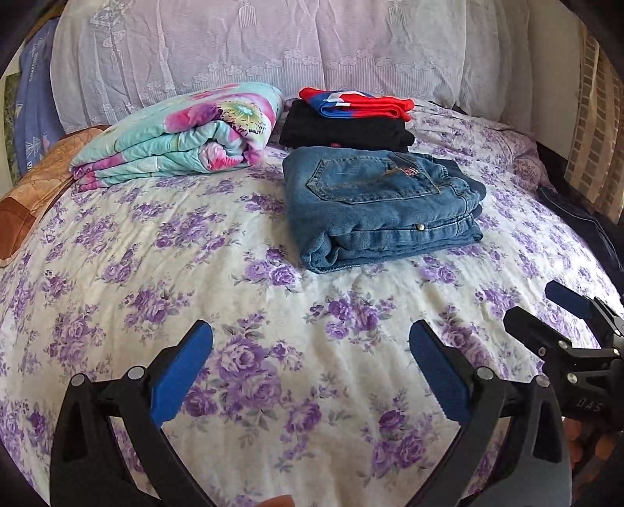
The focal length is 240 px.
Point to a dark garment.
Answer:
(577, 218)

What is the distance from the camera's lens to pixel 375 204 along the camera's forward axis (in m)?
0.202

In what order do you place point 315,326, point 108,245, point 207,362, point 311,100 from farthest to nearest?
point 311,100, point 108,245, point 315,326, point 207,362

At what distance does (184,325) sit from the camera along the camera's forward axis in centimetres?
14.2

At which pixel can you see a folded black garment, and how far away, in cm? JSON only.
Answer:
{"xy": [347, 129], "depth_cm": 43.7}

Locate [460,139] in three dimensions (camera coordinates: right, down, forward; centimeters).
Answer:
(44.2, -34.6, 53.9)

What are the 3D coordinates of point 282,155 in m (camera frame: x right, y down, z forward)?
(-0.050, -0.184, 0.405)

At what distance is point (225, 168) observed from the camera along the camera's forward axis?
1.085 feet

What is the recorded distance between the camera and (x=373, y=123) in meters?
0.445

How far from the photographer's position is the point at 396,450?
0.099 m

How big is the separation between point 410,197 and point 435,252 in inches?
2.72

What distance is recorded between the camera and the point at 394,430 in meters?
0.110

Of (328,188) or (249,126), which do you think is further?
(249,126)

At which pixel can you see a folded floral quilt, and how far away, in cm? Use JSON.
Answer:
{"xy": [183, 137], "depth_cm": 30.7}

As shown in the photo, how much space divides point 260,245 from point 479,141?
2.435 feet

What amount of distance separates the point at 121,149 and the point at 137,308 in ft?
1.157

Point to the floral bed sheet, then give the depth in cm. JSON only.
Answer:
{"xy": [234, 281], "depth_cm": 17.5}

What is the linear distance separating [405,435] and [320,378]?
0.219 ft

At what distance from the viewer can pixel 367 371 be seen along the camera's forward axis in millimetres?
141

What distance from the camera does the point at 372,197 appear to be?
212 millimetres

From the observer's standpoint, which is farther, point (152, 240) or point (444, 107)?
point (444, 107)
